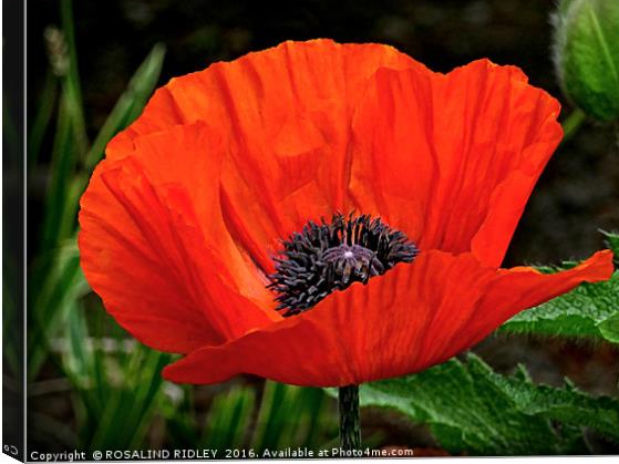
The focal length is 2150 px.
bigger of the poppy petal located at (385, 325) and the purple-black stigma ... the poppy petal
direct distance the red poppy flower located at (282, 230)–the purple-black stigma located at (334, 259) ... 1.0in
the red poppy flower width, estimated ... 4.0in
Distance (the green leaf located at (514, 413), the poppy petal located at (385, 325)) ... 4.9in
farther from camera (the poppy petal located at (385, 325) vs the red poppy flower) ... the red poppy flower
